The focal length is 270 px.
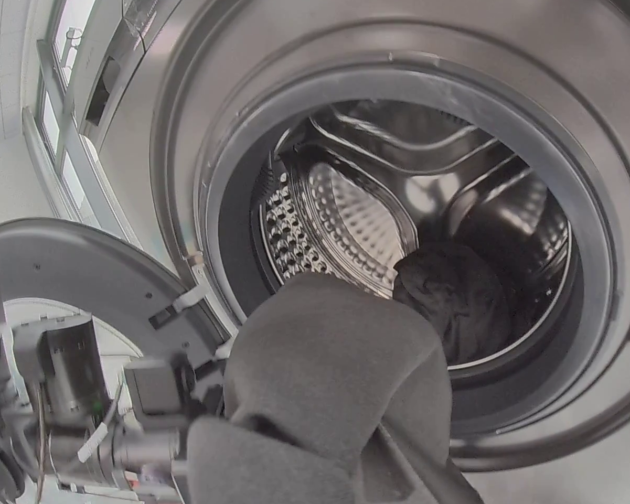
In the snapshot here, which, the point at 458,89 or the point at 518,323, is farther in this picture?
the point at 518,323

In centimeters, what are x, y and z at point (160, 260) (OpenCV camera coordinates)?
(-19.8, 1.1, 32.4)

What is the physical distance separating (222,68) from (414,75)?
12.4 centimetres

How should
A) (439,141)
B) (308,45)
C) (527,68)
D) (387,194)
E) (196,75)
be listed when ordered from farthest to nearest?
(387,194), (439,141), (196,75), (308,45), (527,68)

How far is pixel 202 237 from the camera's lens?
25.1cm

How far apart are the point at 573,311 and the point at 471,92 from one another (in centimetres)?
15.9

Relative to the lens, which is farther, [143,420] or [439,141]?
[439,141]

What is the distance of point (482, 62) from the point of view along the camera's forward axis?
0.091 m

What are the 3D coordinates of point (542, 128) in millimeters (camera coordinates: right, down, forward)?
(98, -54, 90)

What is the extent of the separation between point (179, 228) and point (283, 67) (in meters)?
0.201

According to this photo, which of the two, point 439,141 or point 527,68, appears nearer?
point 527,68

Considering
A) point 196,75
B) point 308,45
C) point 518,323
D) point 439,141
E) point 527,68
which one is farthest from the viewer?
point 439,141

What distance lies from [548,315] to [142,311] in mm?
390

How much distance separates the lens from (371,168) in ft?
1.427

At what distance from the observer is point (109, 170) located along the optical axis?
30.3 cm

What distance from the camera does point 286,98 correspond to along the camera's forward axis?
144 millimetres

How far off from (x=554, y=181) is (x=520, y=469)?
0.953ft

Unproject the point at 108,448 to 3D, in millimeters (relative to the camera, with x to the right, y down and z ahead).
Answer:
(-128, 119, 120)

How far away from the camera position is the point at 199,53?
6.11 inches

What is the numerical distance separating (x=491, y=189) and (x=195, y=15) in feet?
1.325

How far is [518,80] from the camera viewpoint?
0.087 meters

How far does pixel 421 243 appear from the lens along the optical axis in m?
0.435

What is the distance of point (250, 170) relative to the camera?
217mm
